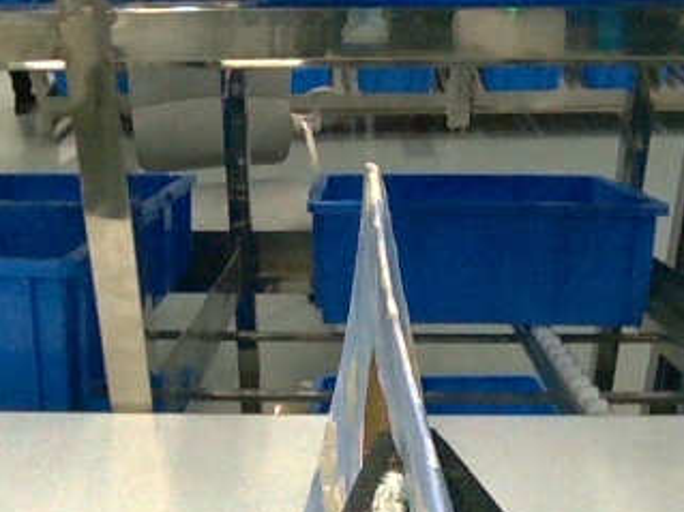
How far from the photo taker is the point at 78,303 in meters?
0.821

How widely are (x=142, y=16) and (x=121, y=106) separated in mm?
72

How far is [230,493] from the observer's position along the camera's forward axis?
672 mm

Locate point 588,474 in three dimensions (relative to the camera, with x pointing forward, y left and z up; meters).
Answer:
(0.689, -0.196, -0.175)

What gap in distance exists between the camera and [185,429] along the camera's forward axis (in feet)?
2.442

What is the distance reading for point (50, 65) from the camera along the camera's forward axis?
0.644 metres

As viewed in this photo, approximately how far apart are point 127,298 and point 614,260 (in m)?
0.666

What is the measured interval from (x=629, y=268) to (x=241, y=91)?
627 millimetres

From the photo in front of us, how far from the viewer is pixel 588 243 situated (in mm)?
1113

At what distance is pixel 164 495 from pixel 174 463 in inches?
1.52

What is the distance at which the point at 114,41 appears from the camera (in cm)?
63.3

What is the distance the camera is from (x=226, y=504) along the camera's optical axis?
661 mm

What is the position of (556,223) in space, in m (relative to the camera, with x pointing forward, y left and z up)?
(1.108, -0.273, 0.040)

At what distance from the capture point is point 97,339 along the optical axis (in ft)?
2.834

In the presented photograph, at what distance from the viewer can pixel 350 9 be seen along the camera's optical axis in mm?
603

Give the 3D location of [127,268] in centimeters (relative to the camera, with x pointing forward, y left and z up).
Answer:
(70.2, 17.4, -1.1)
